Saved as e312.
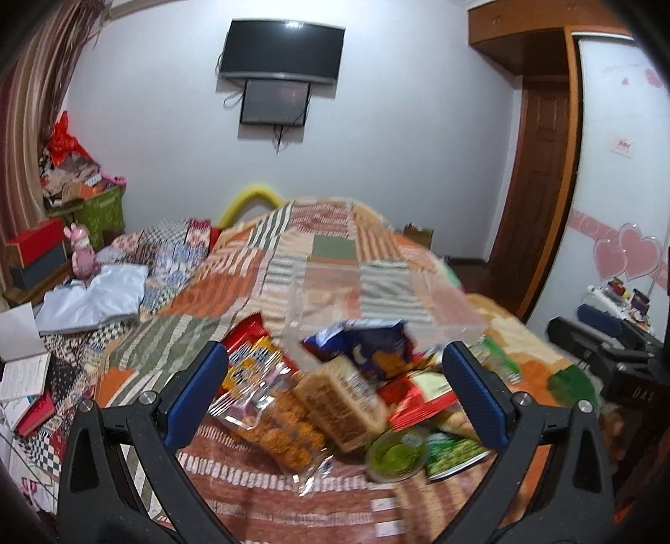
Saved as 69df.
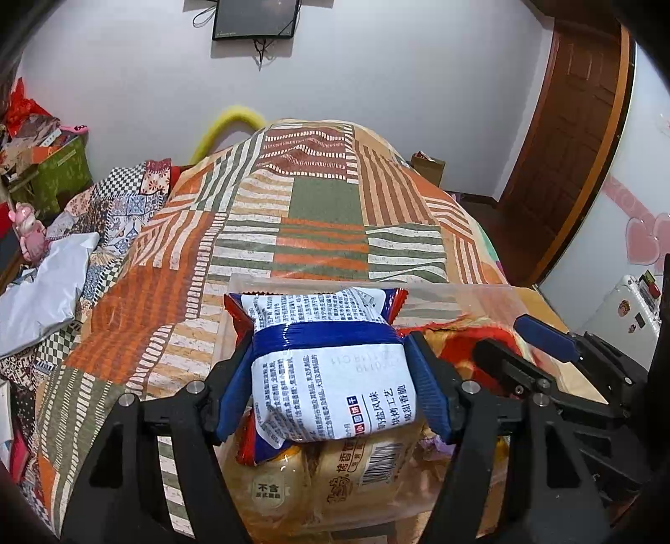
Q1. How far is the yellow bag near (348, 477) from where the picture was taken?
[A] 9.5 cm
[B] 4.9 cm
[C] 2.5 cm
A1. A

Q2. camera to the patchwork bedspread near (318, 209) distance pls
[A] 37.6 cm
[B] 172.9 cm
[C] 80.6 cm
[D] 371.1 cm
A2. A

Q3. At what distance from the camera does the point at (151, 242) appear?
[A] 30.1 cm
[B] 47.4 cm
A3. A

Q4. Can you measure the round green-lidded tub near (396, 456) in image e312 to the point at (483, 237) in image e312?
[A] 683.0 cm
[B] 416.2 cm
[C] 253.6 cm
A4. C

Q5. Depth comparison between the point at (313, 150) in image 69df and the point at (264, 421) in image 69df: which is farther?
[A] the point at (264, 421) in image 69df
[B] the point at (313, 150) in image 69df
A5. B

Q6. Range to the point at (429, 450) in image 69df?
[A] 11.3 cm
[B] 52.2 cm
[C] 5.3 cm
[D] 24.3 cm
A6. A

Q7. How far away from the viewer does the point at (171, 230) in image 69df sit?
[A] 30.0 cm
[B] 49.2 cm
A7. A

